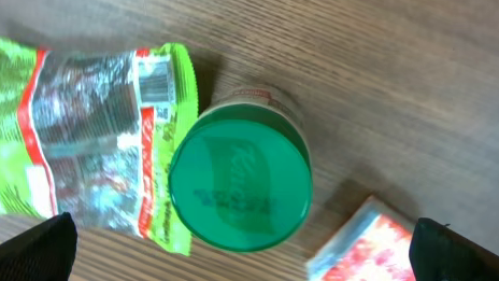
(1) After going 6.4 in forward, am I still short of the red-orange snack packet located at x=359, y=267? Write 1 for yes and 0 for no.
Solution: 0
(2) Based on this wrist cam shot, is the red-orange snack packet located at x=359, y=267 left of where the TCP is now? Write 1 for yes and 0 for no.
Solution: 0
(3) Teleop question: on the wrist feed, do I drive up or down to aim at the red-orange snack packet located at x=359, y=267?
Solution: Down
